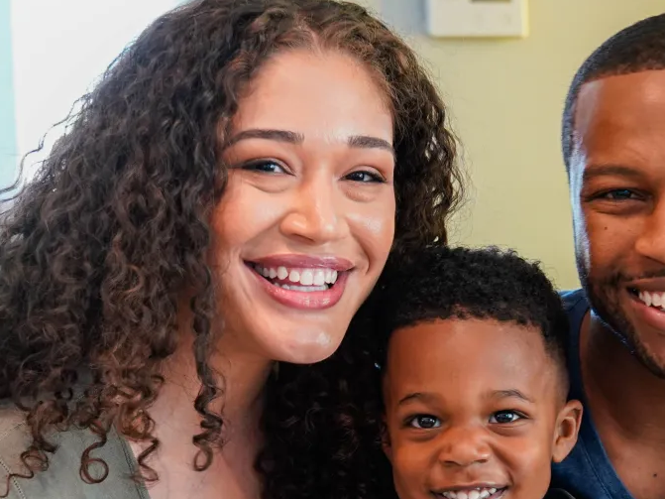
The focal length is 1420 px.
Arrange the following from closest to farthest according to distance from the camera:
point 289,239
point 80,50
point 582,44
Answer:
point 289,239
point 582,44
point 80,50

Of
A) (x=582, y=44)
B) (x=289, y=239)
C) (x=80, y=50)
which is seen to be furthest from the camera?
(x=80, y=50)

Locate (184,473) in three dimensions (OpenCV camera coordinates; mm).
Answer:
(-145, 223, 1429)

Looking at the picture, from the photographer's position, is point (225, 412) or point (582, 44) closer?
point (225, 412)

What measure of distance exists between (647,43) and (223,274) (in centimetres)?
52

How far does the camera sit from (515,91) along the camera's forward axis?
10.8 feet

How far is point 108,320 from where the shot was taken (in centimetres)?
133

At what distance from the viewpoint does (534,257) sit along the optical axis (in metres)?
3.25

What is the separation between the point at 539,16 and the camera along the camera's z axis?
3282mm

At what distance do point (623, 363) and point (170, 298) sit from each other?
52 cm

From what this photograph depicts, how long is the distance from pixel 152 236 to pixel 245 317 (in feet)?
0.38

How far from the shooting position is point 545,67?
10.8 ft

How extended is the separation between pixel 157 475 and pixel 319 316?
0.70ft

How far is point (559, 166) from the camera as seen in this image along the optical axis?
3.29 m

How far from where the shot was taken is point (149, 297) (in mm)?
1313

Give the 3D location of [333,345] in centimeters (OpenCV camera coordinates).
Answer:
(0, 9, 136)

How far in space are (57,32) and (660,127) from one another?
17.0ft

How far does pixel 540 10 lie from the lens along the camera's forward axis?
328 centimetres

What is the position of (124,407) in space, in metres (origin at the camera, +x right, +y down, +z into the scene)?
(-0.19, 0.14, 1.31)

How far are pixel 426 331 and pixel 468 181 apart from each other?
0.51 meters

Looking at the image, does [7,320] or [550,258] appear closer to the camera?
[7,320]

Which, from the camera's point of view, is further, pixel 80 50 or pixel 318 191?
pixel 80 50

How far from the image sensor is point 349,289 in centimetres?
137
